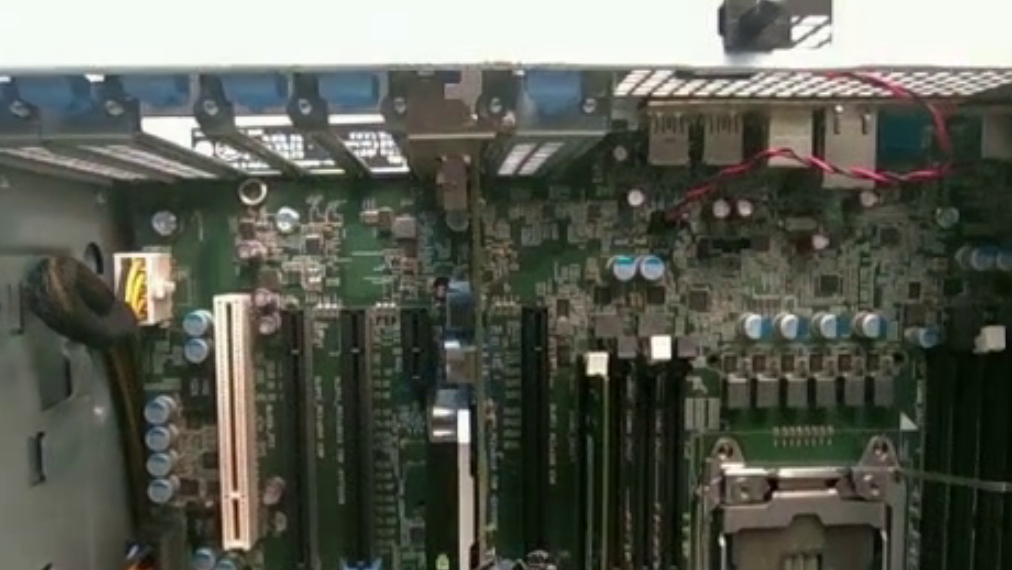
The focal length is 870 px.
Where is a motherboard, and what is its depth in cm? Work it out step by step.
Pixel: (625, 373)
Opposite edges: (148, 402), (929, 414)
Apparent size = sqrt((929 - 148)^2 + (414 - 402)^2) = 781 px
Real size: about 27.3 cm
Depth = focal length * real size / apparent size = 870 * 27.3 / 781 = 30.4 cm
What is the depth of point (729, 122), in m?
0.280
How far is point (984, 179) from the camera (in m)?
0.300
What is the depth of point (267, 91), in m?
0.175
